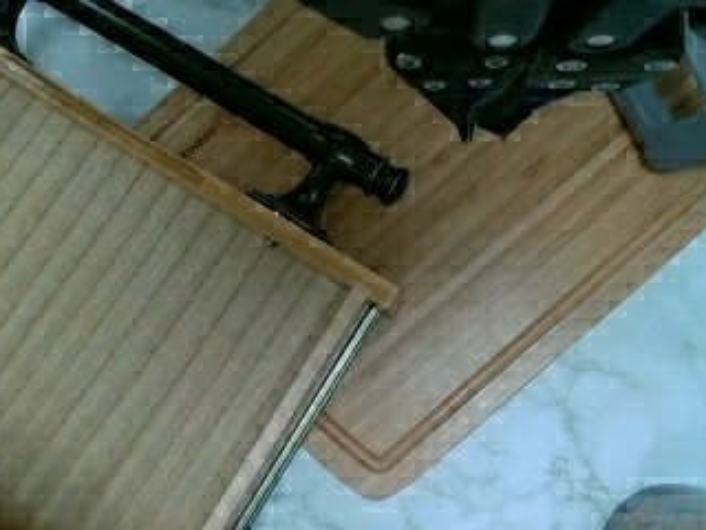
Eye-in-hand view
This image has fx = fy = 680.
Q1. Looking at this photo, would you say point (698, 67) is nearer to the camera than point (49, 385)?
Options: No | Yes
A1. Yes

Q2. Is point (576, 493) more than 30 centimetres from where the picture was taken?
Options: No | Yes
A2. Yes

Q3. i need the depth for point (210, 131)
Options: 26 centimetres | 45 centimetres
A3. 45 centimetres

